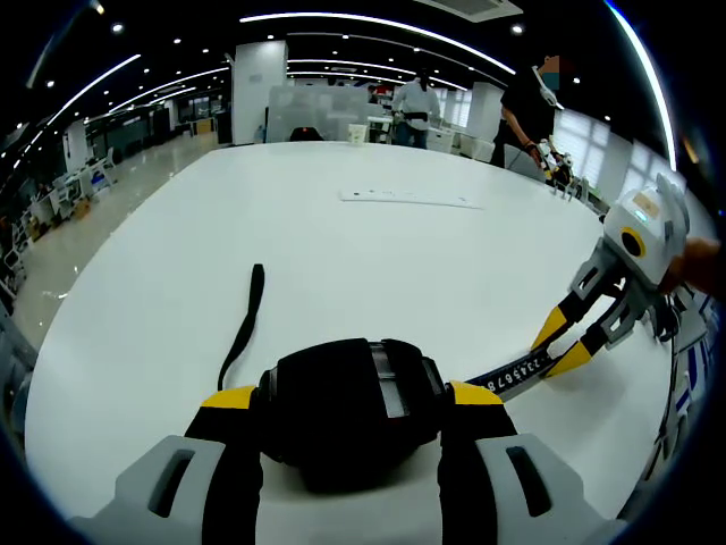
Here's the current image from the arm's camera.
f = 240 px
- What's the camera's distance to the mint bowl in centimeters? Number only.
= Not in the image.
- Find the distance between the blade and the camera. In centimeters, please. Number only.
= 15.3
